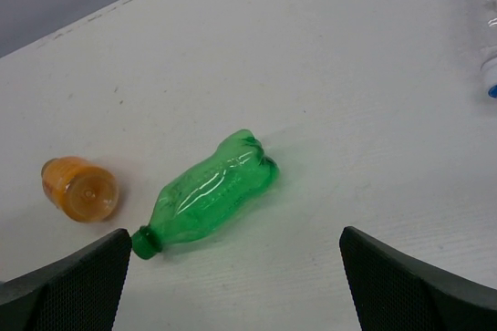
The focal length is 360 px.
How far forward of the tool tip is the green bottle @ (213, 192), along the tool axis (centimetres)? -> 12.2
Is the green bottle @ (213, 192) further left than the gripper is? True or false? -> True
